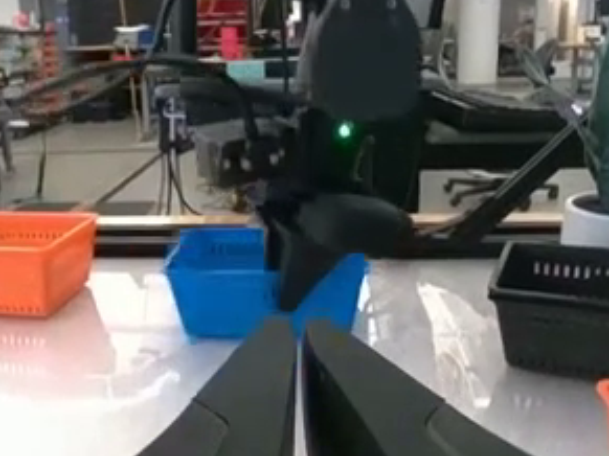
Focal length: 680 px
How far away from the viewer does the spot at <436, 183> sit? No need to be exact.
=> 50 inches.
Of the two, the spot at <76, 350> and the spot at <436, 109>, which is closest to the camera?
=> The spot at <76, 350>.
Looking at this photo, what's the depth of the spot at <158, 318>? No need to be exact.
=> 25 inches.
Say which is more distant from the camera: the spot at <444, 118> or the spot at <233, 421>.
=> The spot at <444, 118>.
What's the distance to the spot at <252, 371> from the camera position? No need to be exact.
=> 3 inches.
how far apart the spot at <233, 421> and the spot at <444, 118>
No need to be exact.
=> 48 inches.
